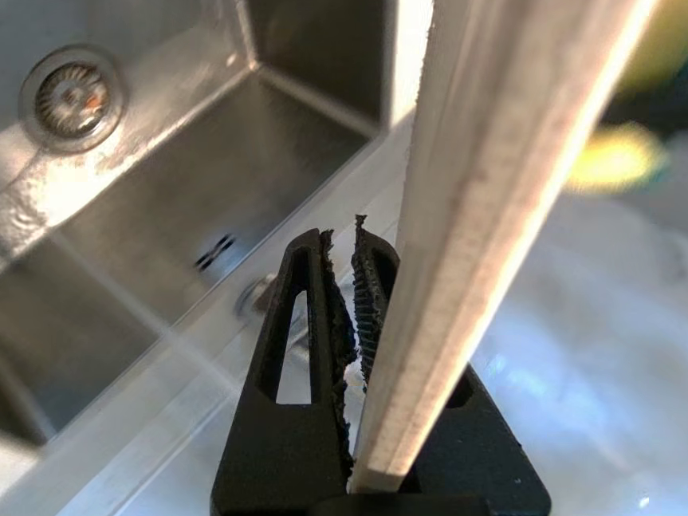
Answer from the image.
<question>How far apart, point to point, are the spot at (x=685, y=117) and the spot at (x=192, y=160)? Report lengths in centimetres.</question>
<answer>54.9 cm.</answer>
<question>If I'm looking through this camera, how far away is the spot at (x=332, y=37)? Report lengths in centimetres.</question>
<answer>57.3 cm.</answer>
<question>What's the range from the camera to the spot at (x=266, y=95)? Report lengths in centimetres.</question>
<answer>66.8 cm.</answer>
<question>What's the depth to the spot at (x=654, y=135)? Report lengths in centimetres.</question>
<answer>15.2 cm.</answer>
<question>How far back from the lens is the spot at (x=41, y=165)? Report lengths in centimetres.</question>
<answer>51.0 cm.</answer>
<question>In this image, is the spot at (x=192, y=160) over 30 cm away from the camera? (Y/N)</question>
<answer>Y.</answer>
